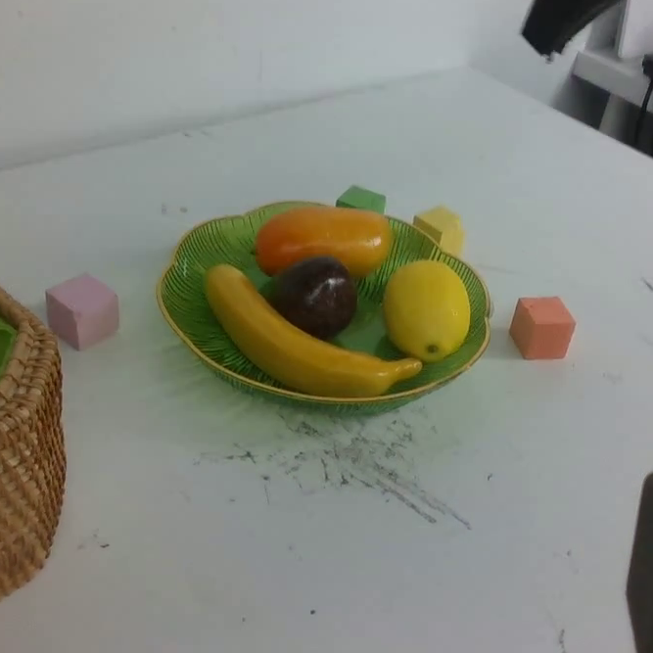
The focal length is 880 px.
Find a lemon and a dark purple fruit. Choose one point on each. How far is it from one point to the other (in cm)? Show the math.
Lemon: pixel (425, 292), depth ≈ 62.8 cm
Dark purple fruit: pixel (312, 299), depth ≈ 61.9 cm
Difference across the image ≈ 8.0 cm
Depth difference = 62.8 − 61.9 = 0.9 cm
Straight-line distance = √(difference across the image² + depth difference²) = √(8.0² + 0.9²) = 8.1 cm
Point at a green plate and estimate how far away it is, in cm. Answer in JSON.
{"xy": [216, 243], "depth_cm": 69.9}
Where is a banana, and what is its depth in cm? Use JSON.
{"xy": [334, 372], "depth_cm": 58.6}
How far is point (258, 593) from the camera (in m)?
0.486
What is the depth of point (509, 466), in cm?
58.2
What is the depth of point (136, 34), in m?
0.826
